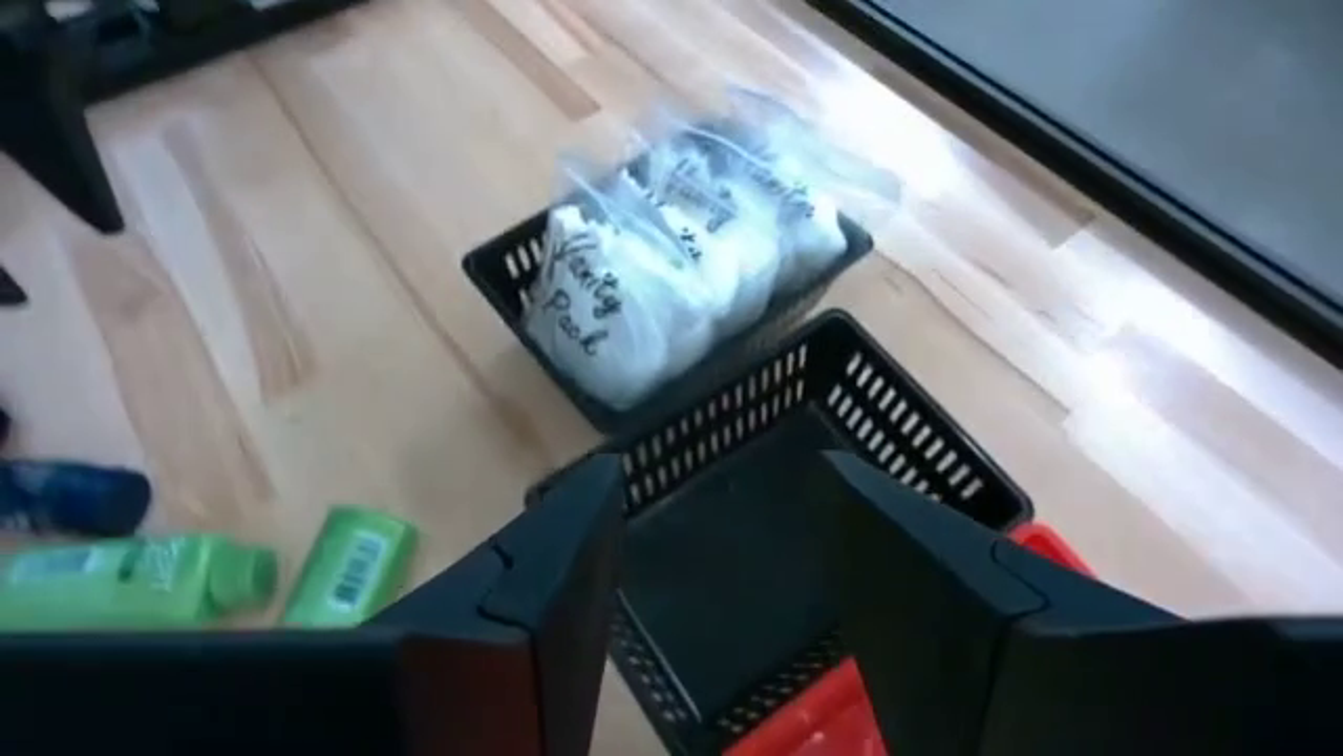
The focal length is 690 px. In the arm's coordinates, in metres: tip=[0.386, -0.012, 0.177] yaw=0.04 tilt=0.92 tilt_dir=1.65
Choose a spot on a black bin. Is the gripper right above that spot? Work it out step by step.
Black bin: at (725, 641)
Going straight down, the gripper lands at: (724, 672)
Offset right in the image ≈ 0.001 m
Offset up in the image ≈ 0.012 m
Image right, in the arm's axes = (cos(yaw), sin(yaw)) = (cos(0.04), sin(0.04)) = (0.999, 0.040)
Image up, in the arm's axes = (-sin(yaw), cos(yaw)) = (-0.040, 0.999)
Move = offset right · image right + offset up · image up = 0.001 · (0.999, 0.040) + 0.012 · (-0.040, 0.999) = (0.001, 0.012) m
Target = tip + move = (0.386, -0.012) + (0.001, 0.012) = (0.387, 0.000) m
Length of the move = √(0.001² + 0.012²) = 0.012 m
Lined up (within 0.02 m)? 0.012 < 0.02, so yes
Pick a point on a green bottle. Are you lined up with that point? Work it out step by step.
Green bottle: at (137, 584)
Going straight down, the gripper lands at: (724, 672)
Offset right in the image ≈ -0.222 m
Offset up in the image ≈ 0.027 m
Image right, in the arm's axes = (cos(yaw), sin(yaw)) = (cos(0.04), sin(0.04)) = (0.999, 0.040)
Image up, in the arm's axes = (-sin(yaw), cos(yaw)) = (-0.040, 0.999)
Move = offset right · image right + offset up · image up = -0.222 · (0.999, 0.040) + 0.027 · (-0.040, 0.999) = (-0.223, 0.018) m
Target = tip + move = (0.386, -0.012) + (-0.223, 0.018) = (0.163, 0.006) m
Length of the move = √((-0.223)² + 0.018²) = 0.224 m
Lined up (within 0.02 m)? 0.224 ≥ 0.02, so no
